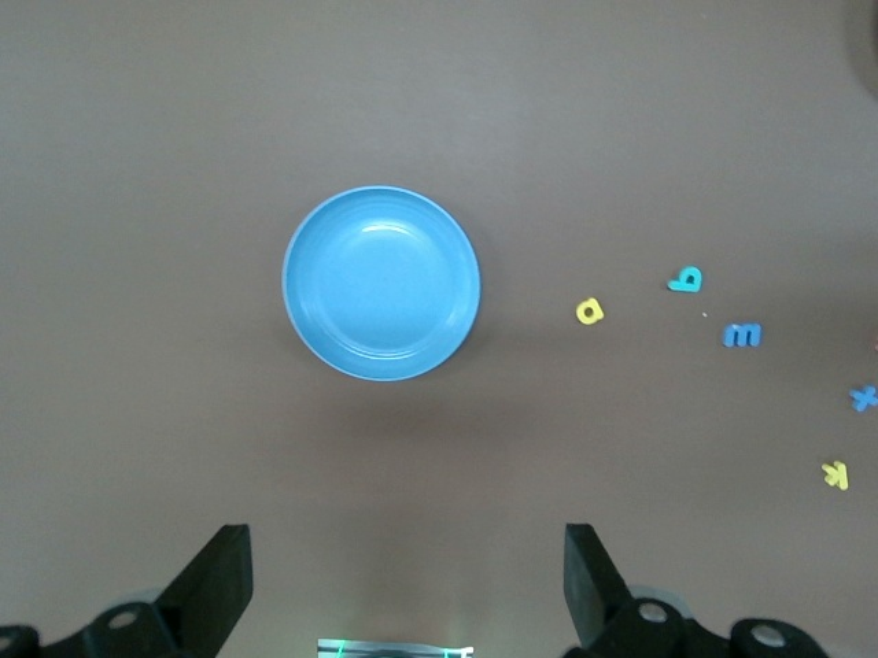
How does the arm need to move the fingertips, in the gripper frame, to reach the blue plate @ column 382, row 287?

0.054 m left, 0.077 m up and 0.398 m forward

